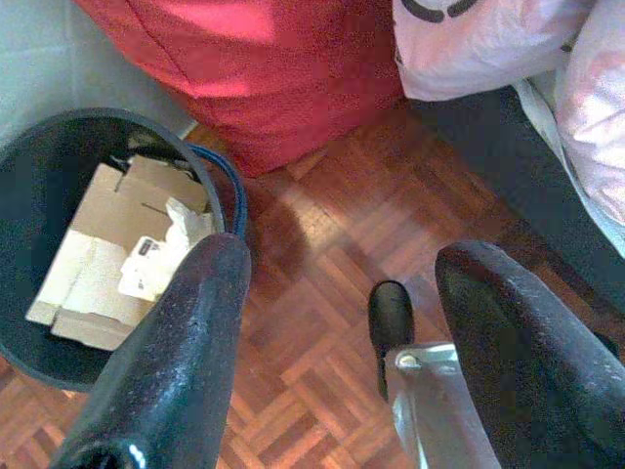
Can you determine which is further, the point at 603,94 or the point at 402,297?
the point at 402,297

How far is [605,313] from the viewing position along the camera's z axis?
0.612 m

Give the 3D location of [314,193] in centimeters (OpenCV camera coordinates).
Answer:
(0.2, -6.5, 67.5)

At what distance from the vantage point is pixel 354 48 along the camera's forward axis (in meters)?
0.457

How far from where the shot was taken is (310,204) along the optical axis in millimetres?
676

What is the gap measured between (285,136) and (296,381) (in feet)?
1.310

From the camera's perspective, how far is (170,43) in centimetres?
33.3

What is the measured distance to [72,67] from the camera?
443 mm

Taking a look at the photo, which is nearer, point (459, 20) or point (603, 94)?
point (603, 94)

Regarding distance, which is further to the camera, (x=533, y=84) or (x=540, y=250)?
(x=540, y=250)

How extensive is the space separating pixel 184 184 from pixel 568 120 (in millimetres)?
415

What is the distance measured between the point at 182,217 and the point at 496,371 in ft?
1.490

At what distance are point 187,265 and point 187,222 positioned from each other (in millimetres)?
429

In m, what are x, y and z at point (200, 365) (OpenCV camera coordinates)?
(-0.017, 0.021, 0.061)

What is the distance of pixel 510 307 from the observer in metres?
0.071

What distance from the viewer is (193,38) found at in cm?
33.1

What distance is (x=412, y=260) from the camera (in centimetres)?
65.5

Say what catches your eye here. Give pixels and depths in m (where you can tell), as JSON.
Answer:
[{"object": "wood floor", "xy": [391, 225], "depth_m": 0.661}, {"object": "black bin", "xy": [39, 166]}]
